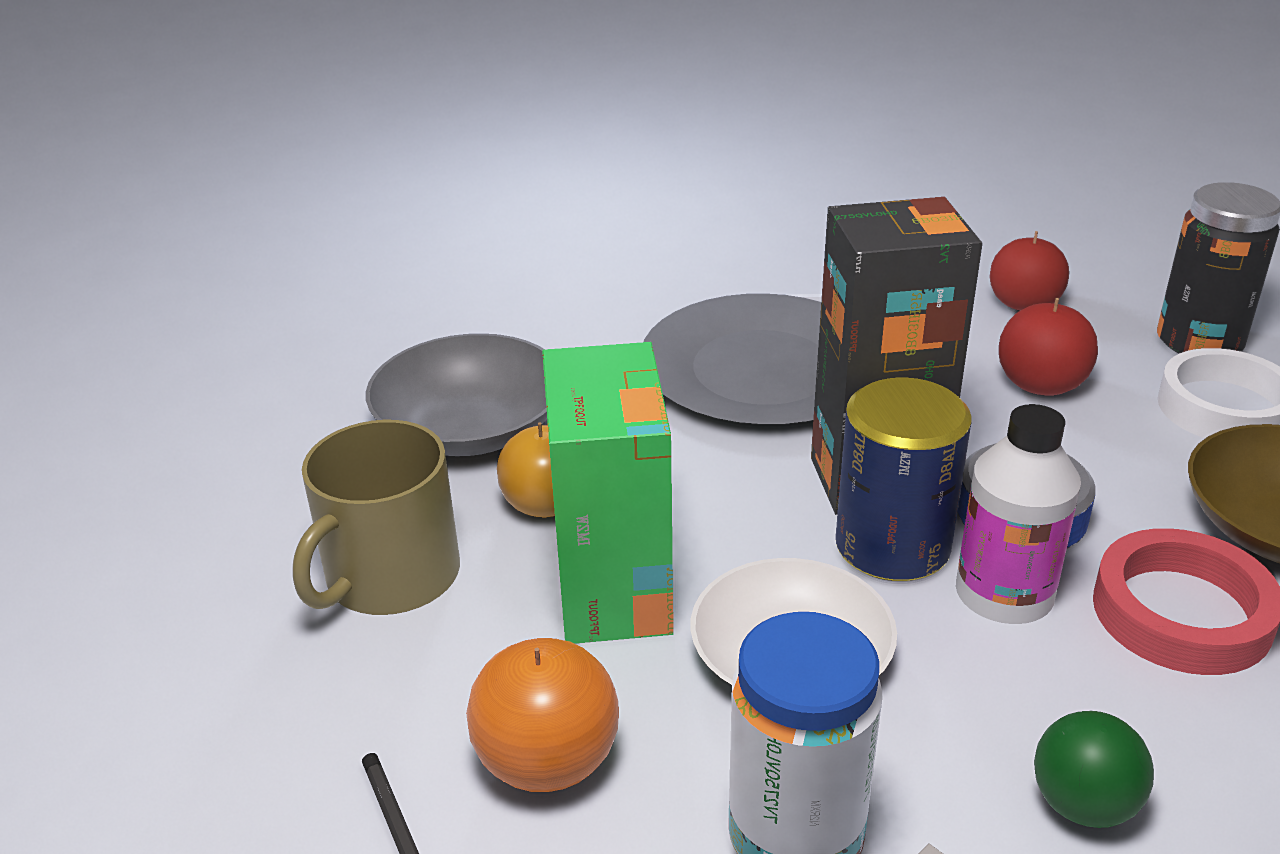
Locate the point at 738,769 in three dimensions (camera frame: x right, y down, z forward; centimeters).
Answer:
(4.6, 16.0, 58.7)

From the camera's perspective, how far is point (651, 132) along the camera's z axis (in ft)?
4.62

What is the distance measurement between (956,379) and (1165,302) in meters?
0.31

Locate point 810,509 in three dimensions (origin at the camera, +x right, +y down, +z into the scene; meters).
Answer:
(0.116, 0.056, 0.851)

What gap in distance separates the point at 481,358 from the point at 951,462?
0.40m

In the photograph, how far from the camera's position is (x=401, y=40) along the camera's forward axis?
169.4cm

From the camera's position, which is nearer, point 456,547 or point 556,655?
point 556,655

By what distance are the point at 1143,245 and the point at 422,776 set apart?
833 millimetres

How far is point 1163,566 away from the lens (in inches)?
31.09

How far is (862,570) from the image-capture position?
0.79 meters

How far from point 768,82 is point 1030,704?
1.01m

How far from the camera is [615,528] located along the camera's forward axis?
2.307 feet

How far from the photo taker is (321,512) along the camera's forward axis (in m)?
0.74

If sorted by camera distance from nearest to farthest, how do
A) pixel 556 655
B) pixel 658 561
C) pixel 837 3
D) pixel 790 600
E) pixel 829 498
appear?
pixel 556 655 < pixel 658 561 < pixel 790 600 < pixel 829 498 < pixel 837 3

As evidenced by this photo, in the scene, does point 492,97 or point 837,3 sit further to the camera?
point 837,3

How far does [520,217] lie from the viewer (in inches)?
48.62

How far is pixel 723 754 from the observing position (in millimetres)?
680
